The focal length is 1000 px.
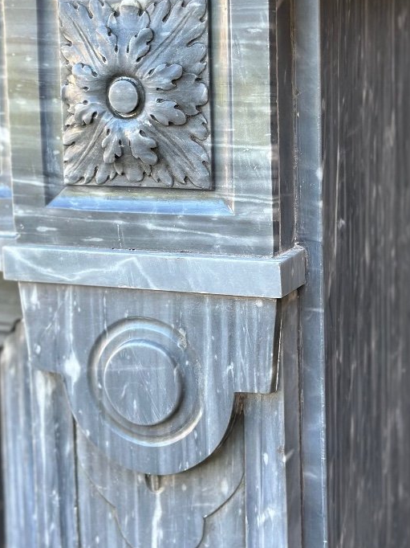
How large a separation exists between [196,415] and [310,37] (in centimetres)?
21

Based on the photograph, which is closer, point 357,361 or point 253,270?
point 253,270

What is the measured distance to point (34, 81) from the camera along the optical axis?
54cm

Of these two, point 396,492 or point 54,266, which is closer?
point 54,266

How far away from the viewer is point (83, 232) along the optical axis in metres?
0.55

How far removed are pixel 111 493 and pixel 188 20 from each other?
0.90ft

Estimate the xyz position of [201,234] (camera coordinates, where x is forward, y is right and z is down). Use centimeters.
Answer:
(52, 0, -2)

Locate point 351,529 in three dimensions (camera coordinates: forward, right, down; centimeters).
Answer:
(61, 9, 15)

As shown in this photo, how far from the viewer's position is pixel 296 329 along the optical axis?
21.4 inches

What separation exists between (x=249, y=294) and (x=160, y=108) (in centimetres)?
10

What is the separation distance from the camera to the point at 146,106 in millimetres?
512

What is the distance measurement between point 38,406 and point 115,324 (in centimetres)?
9

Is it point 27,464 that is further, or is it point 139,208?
point 27,464

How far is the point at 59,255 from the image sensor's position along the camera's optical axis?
1.80 ft

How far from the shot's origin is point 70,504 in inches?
23.9

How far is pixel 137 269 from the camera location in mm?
532

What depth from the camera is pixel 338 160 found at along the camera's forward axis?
547 mm

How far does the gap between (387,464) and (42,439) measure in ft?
0.75

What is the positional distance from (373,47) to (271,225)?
0.51 feet

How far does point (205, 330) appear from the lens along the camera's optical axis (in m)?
0.53

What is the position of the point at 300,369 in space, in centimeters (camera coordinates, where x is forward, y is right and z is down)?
(55, 5, 5)
